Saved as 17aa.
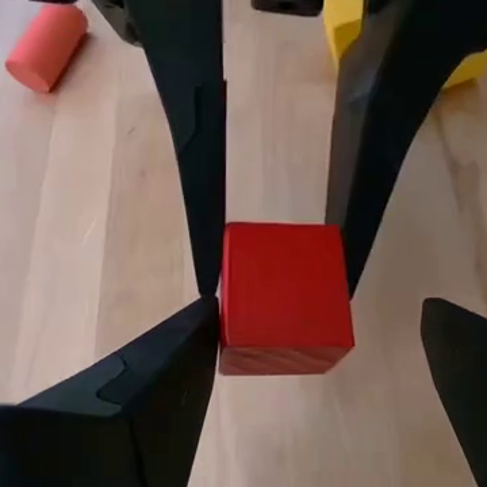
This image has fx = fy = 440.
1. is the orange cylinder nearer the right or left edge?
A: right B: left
B
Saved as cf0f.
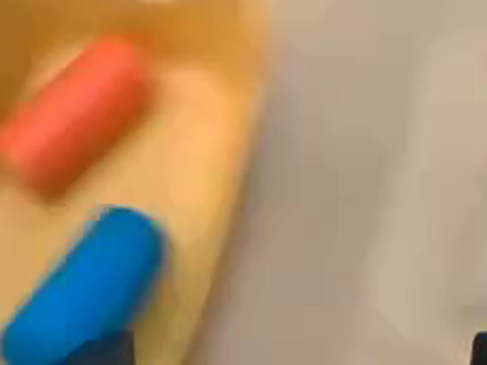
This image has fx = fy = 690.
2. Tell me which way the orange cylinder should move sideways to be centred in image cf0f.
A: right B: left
A
